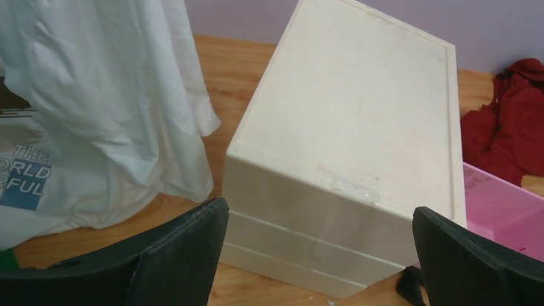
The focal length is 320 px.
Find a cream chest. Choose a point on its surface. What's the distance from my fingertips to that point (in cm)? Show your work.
Where the fingertips would meet: pixel (319, 209), depth ≈ 14.9 cm
Cream chest: pixel (349, 99), depth ≈ 25.8 cm
Forward = object depth - fingertip depth = 25.8 - 14.9 = 10.9 cm
Right of the fingertips ≈ 2.4 cm
Down from the fingertips ≈ -7.5 cm
Distance = sqrt(forward^2 + right^2 + down^2) = sqrt(10.9^2 + 2.4^2 + (-7.5)^2) = 13.4 cm
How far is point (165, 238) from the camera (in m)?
0.095
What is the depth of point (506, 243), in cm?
31.0
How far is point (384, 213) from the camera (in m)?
0.218
